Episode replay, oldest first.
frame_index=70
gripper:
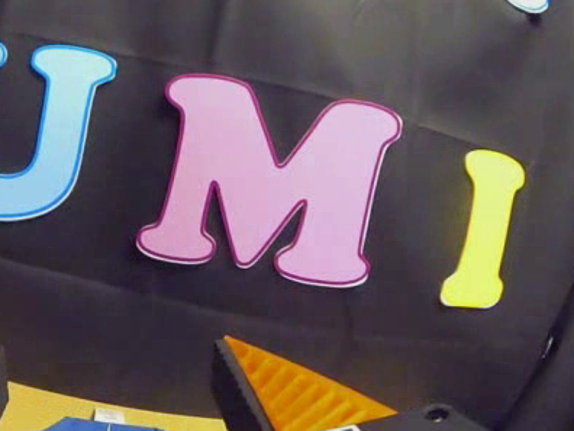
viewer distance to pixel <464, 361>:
0.758 m
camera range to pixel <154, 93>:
0.640 m
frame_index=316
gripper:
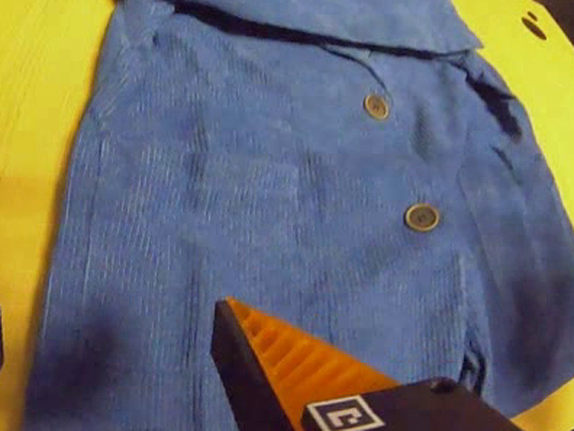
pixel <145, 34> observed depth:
0.300 m
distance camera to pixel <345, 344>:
0.243 m
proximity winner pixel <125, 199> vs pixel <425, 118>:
Pixel <125, 199>
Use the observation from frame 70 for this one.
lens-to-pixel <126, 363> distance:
0.708 m
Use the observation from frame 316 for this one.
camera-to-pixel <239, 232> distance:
0.258 m
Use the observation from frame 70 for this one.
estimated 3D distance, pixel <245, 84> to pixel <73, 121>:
0.267 m
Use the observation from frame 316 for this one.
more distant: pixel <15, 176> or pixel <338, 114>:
Pixel <338, 114>
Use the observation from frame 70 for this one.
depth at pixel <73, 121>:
0.614 m
